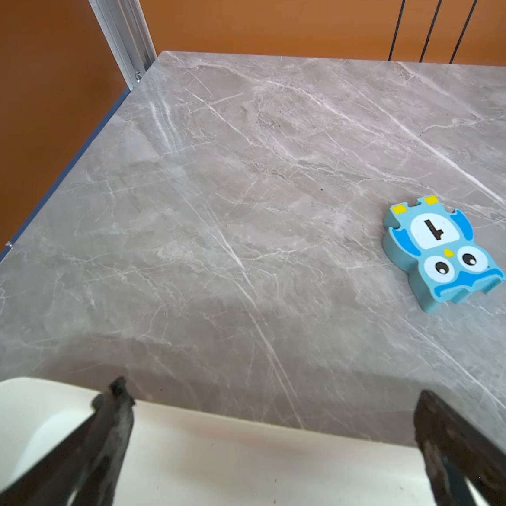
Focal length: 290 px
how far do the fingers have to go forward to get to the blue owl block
About 104 millimetres, forward only.

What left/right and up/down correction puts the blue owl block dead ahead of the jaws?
Shift 99 millimetres to the right and 2 millimetres up.

